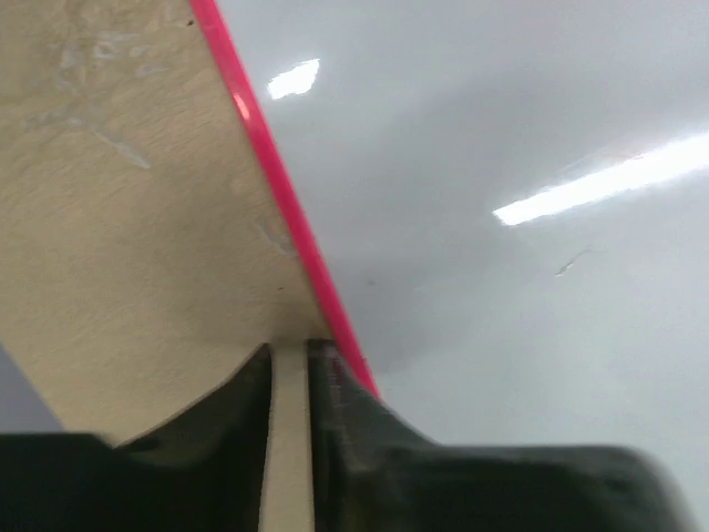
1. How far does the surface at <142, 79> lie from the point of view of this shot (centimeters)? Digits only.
12
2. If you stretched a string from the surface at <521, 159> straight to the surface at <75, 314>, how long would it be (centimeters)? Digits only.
14
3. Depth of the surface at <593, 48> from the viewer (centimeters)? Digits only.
11
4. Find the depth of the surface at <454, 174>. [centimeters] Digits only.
12
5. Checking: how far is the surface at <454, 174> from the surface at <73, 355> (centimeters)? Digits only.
13
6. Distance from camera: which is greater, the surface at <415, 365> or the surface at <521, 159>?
surface at <415, 365>
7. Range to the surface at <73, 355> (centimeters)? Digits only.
15
